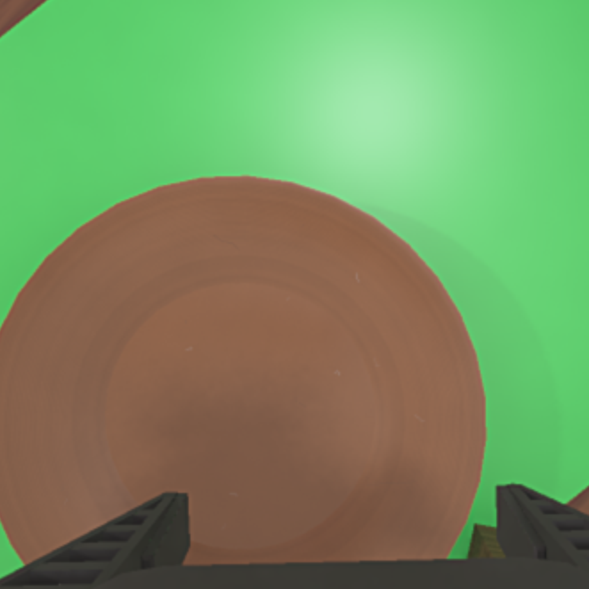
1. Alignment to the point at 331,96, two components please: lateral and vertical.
Left by 0.3 centimeters, then up by 11.2 centimeters
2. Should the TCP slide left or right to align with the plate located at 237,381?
Left
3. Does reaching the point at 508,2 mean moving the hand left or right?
Right
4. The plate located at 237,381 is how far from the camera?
~22.4 centimeters
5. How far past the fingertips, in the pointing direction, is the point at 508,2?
~11.6 centimeters
